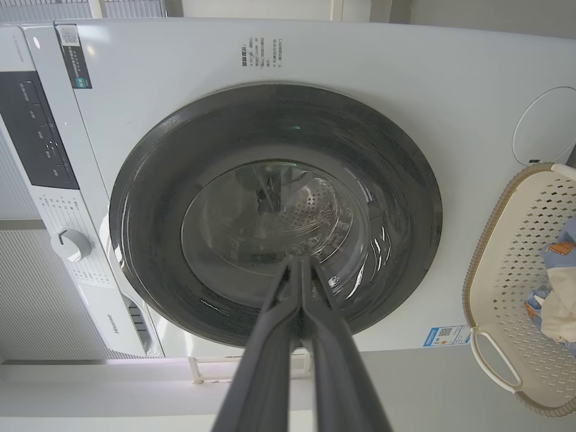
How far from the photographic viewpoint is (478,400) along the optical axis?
0.660 m

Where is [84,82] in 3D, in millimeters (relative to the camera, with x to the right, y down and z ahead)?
(-235, -155, 345)

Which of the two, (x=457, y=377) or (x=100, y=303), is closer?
(x=100, y=303)

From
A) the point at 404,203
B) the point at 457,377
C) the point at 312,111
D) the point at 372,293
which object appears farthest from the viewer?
the point at 457,377

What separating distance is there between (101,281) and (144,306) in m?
0.085

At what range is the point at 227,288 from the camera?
0.536m

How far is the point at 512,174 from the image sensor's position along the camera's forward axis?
42.4 cm

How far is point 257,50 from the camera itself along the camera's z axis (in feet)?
1.085

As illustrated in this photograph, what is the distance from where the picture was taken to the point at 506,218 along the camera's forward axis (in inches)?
16.75

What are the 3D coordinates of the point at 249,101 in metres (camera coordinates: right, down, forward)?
(-0.040, -0.120, 0.315)

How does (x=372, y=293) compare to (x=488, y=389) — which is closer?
(x=372, y=293)

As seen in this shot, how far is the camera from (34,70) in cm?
34.2

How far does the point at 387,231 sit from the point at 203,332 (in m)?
0.359

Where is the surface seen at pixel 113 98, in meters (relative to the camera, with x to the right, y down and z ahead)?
(-0.206, -0.140, 0.354)

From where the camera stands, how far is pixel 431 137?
0.390 metres

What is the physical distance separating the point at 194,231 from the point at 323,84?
0.286 meters

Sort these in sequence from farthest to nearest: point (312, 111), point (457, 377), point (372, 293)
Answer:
point (457, 377) > point (372, 293) > point (312, 111)

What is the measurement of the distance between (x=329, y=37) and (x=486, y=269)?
41.7 centimetres

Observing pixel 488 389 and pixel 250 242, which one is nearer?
pixel 250 242

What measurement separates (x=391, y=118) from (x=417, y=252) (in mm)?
203

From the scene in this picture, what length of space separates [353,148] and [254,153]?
4.71 inches

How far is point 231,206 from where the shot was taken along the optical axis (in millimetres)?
473

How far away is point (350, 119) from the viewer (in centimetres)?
32.6
